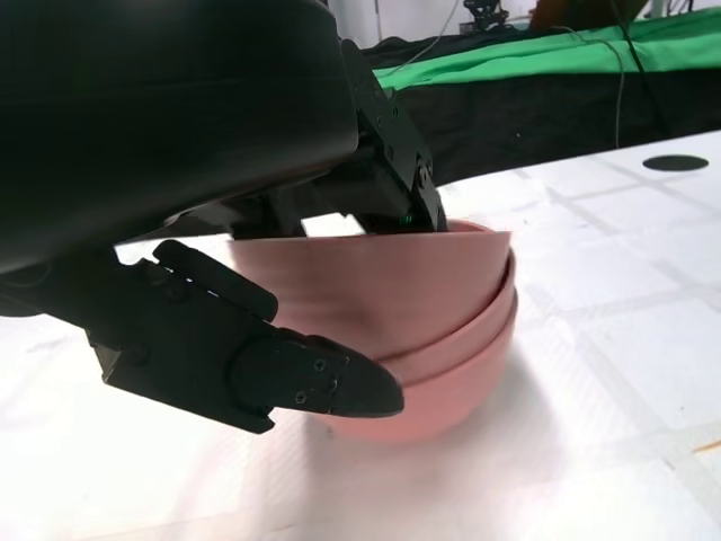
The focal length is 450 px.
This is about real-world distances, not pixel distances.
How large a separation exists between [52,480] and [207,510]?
3.70 inches

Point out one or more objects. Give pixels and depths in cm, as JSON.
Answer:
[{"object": "top pink bowl", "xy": [394, 283], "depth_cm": 14.1}]

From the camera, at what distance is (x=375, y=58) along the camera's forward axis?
1.014 m

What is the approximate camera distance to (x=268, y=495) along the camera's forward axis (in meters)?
0.195

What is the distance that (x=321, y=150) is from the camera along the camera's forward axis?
0.082 metres

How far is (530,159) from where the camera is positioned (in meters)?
0.730

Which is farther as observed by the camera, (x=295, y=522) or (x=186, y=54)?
(x=295, y=522)

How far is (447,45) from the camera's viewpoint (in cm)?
100.7

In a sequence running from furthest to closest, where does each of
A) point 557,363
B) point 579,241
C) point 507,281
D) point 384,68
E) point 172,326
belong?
point 384,68 → point 579,241 → point 557,363 → point 507,281 → point 172,326

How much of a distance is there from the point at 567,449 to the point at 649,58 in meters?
0.734

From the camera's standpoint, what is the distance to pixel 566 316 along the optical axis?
27.4 cm

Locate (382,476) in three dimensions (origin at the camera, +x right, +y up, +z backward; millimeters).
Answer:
(7, -90, -195)

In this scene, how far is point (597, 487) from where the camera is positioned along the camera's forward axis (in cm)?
17.5

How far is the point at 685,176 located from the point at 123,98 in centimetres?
52.3

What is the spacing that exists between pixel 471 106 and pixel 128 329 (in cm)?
72.4

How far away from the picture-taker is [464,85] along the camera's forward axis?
2.325 ft

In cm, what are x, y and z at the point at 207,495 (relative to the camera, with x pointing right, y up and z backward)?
(-7.2, -10.1, -20.0)

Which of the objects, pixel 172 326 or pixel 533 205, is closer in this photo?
pixel 172 326
